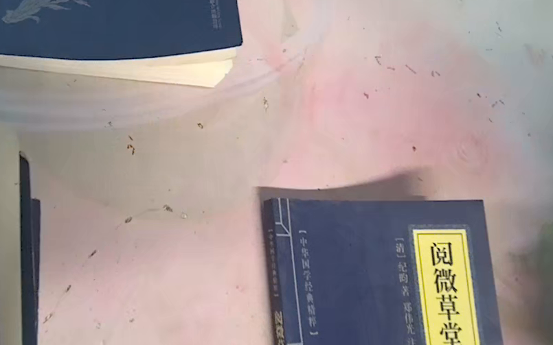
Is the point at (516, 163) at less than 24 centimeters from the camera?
no
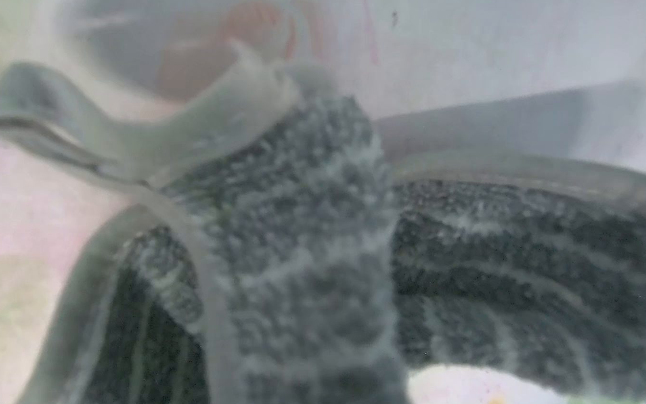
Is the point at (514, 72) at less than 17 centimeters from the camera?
yes
